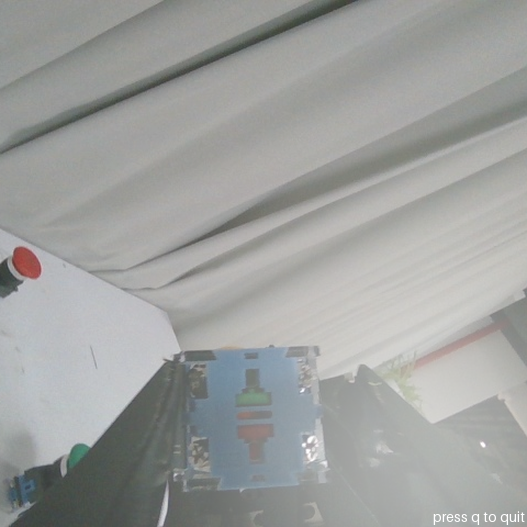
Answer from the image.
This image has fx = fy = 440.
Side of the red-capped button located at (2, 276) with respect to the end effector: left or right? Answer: left
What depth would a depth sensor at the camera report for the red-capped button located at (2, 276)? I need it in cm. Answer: 44.9 centimeters
